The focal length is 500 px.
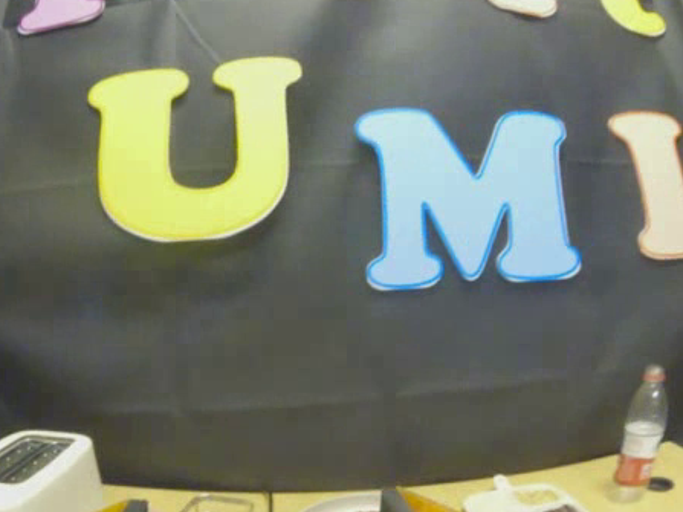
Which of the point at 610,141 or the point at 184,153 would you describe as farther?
the point at 610,141

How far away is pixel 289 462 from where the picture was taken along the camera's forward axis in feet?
2.323

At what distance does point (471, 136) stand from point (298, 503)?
2.391 ft

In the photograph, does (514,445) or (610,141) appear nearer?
(514,445)

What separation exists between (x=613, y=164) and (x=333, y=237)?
57.0 cm

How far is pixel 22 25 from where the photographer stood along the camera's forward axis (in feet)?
2.383

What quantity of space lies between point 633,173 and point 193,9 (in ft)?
2.918

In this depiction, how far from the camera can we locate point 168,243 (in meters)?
0.710

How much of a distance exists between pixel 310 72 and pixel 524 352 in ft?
2.065

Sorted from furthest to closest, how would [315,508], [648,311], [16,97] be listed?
[648,311] → [16,97] → [315,508]

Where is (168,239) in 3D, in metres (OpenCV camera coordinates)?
(-0.261, -0.032, 0.709)

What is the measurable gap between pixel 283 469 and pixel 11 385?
487 mm

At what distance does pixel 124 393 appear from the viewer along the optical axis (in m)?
0.684

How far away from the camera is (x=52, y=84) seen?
27.99 inches

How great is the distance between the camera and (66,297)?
67.8 cm

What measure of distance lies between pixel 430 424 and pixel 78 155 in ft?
2.484

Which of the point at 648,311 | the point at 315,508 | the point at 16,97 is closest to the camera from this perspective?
the point at 315,508

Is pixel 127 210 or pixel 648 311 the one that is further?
pixel 648 311

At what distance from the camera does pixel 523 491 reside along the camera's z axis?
639 mm

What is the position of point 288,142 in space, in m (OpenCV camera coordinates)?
(-0.079, -0.203, 0.749)

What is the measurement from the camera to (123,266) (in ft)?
2.283

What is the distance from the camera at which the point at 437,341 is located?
74.8cm

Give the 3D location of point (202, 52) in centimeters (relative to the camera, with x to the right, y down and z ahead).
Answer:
(-22.2, -40.4, 75.4)
